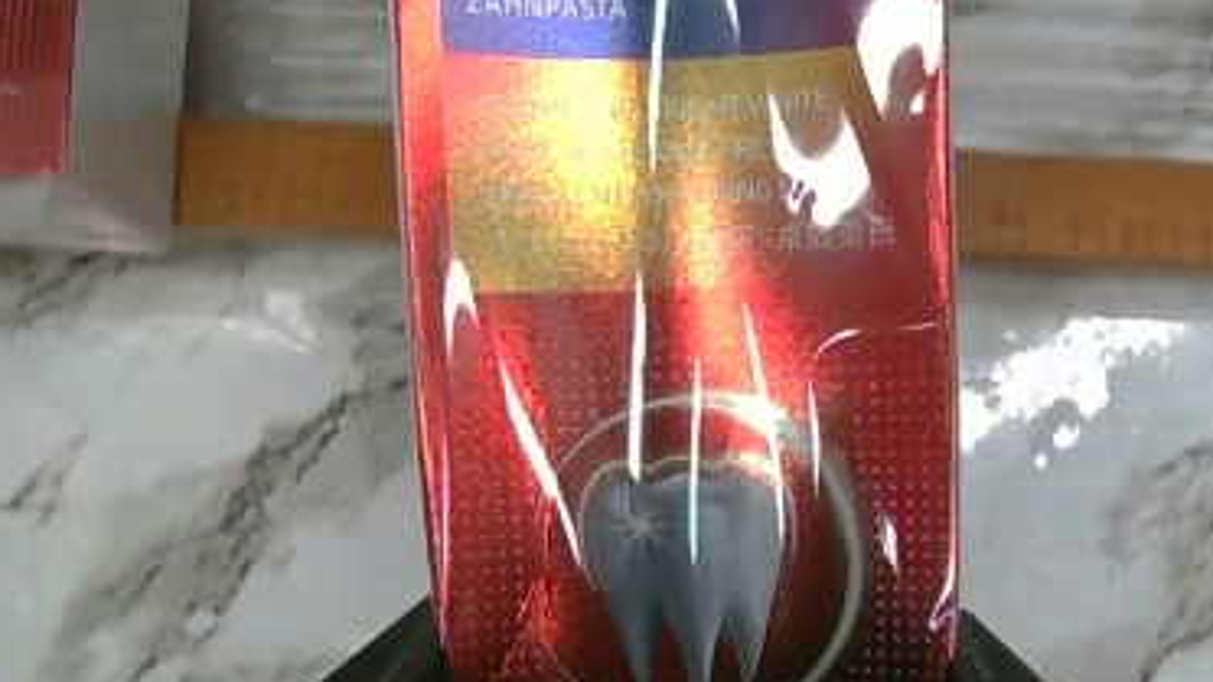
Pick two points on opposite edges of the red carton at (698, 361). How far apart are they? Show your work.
Actual size ≈ 5.1 cm
Edges: (419, 372), (953, 351)
Size in pixels = √((953 − 419)² + (372 − 351)²) = 534 px
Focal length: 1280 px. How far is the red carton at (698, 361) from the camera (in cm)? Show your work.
Distance = focal length × actual size ÷ size in pixels = 1280 × 5.1 ÷ 534 = 12.2 cm
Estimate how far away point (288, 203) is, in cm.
23.0
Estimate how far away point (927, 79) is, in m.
0.122
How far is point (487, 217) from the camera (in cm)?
12.0
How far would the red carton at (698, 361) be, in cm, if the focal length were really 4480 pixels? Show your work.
Distance = focal length × actual size ÷ size in pixels = 4480 × 5.1 ÷ 534 = 42.8 cm
